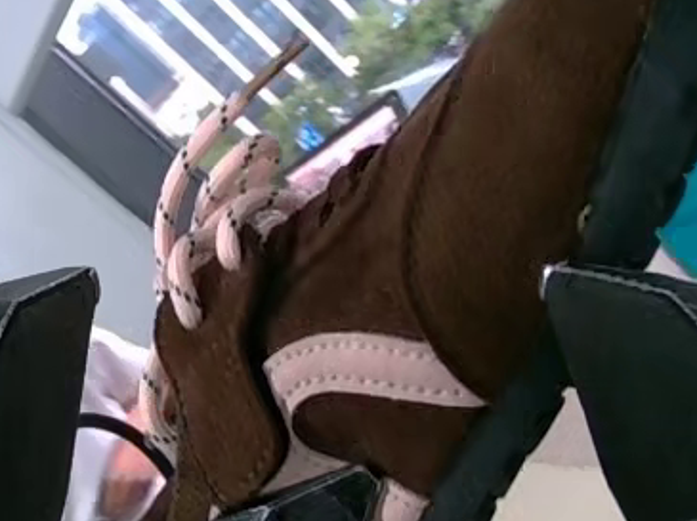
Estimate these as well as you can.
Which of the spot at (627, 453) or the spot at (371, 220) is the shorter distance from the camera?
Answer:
It looks like the spot at (627, 453) is nearer.
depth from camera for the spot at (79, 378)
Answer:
The depth is 0.09 meters.
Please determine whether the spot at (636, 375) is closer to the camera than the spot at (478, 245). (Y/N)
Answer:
Y.
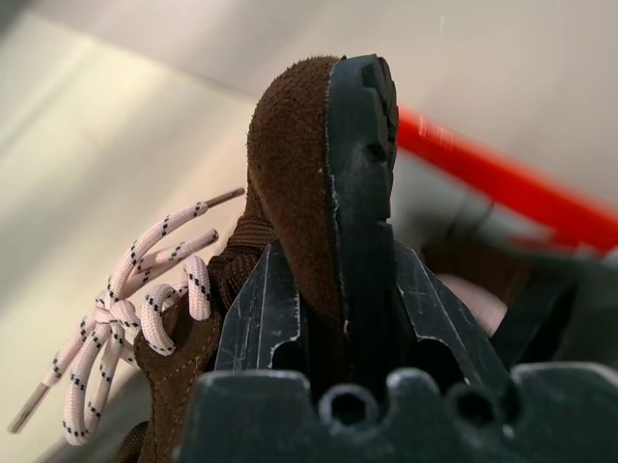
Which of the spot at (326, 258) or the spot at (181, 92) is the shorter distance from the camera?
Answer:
It looks like the spot at (326, 258) is nearer.
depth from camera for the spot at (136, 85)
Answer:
The depth is 0.28 meters.
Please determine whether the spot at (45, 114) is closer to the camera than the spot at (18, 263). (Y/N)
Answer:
N.
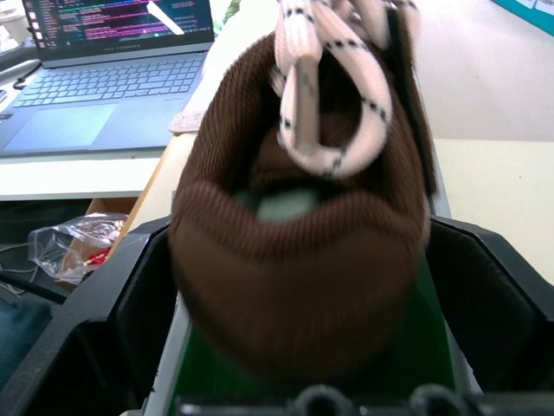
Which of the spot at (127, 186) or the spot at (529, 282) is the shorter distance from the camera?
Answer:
It looks like the spot at (529, 282) is nearer.
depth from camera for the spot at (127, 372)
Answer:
The depth is 0.06 meters.
